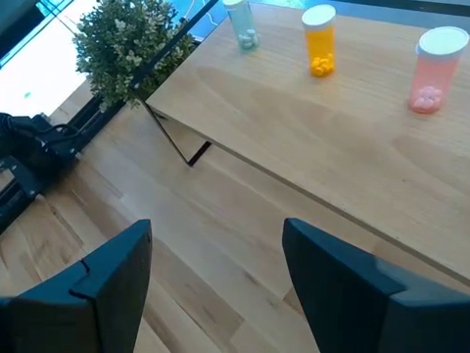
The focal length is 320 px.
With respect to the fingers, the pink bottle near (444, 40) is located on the right.
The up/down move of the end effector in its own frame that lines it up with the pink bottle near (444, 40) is 6.7cm up.
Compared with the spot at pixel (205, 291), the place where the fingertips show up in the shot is higher.
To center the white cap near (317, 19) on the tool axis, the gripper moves 9.3cm to the right and 8.6cm up.
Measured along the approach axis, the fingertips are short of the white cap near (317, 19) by 19.5cm.
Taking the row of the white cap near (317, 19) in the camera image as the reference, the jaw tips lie below it.
